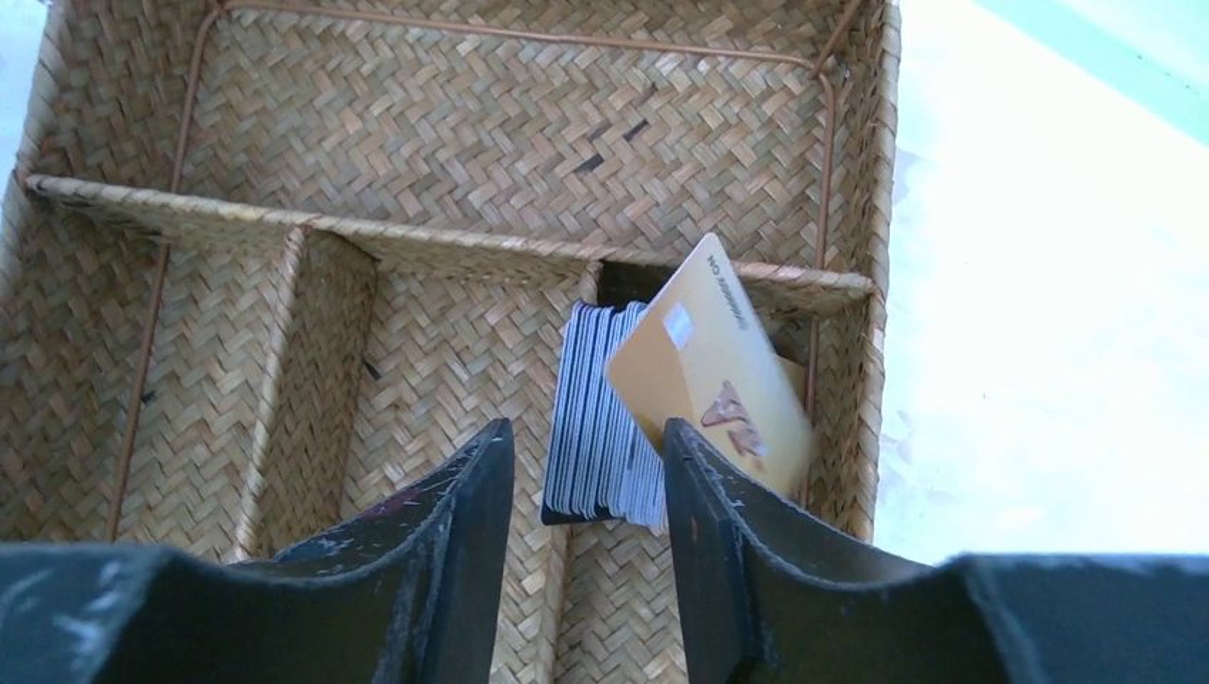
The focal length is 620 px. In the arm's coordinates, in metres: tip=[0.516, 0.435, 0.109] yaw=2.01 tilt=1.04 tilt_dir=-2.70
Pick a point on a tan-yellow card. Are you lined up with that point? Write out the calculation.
Tan-yellow card: at (714, 374)
Going straight down, the gripper lands at: (589, 432)
Gap right in the image ≈ 0.032 m
Gap up in the image ≈ 0.015 m
Image right, in the arm's axes = (cos(yaw), sin(yaw)) = (cos(2.01), sin(2.01)) = (-0.425, 0.905)
Image up, in the arm's axes = (-sin(yaw), cos(yaw)) = (-0.905, -0.425)
Move = gap right × image right + gap up × image up = 0.032 × (-0.425, 0.905) + 0.015 × (-0.905, -0.425) = (-0.027, 0.023) m
Target = tip + move = (0.516, 0.435) + (-0.027, 0.023) = (0.489, 0.458) m
Length of the move = √((-0.027)² + 0.023²) = 0.035 m
Lined up (within 0.02 m)? 0.035 ≥ 0.02, so no
